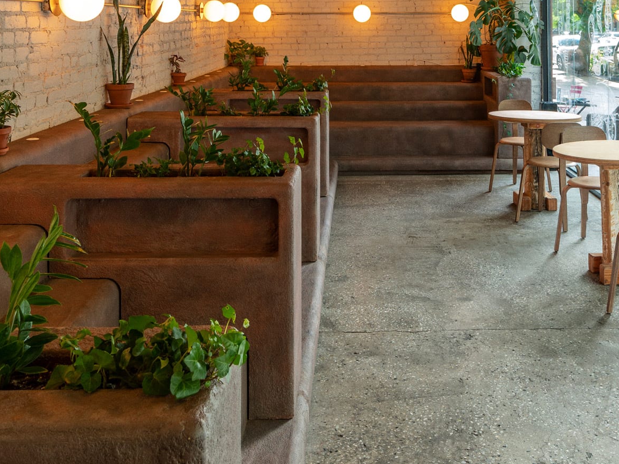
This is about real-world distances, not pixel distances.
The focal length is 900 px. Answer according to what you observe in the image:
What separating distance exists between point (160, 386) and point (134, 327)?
0.15m

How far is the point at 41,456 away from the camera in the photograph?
1.18 metres

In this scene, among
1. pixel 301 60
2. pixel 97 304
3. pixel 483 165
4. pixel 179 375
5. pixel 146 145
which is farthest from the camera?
pixel 301 60

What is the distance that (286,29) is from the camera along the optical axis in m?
12.1

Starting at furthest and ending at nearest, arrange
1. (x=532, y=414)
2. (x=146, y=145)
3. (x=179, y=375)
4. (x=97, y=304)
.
(x=146, y=145) → (x=532, y=414) → (x=97, y=304) → (x=179, y=375)

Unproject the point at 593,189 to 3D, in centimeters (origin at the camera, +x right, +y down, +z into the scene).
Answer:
(190, -29, 635)

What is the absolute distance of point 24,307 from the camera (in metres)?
1.50

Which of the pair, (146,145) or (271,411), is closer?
(271,411)

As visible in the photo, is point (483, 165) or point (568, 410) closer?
point (568, 410)

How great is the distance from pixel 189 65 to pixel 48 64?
14.1 ft

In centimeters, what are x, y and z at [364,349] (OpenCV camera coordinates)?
(25, 56, 434)

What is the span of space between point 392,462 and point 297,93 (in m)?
6.31

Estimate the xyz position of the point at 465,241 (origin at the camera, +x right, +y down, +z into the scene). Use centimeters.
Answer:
(110, 7, 659)

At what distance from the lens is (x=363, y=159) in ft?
32.0

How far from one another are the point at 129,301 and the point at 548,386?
1.82m

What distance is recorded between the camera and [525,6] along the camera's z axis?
10.9 m

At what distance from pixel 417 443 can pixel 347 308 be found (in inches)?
67.2

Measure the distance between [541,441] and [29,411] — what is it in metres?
2.52

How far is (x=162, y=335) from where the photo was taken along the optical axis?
1.41m

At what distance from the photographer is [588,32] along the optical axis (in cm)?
842

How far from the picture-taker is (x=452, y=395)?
12.4 feet

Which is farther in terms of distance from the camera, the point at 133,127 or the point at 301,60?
the point at 301,60

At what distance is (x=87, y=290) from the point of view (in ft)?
9.88
